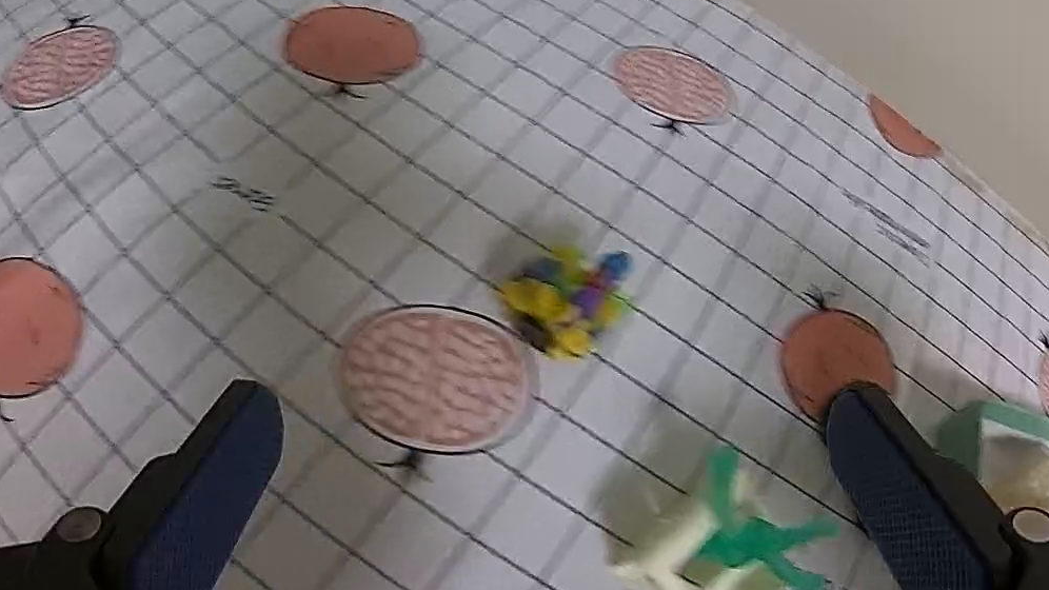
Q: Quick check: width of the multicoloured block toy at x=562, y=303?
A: 0.049 metres
